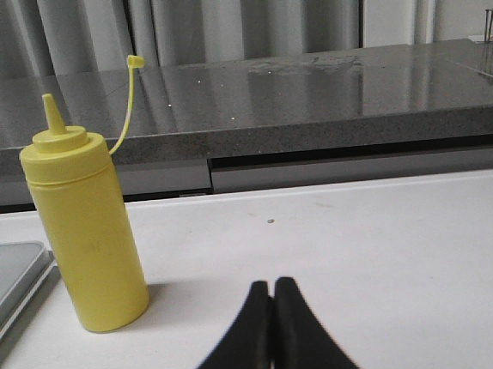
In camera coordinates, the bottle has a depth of 11.9 inches.
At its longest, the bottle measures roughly 7.8 inches.
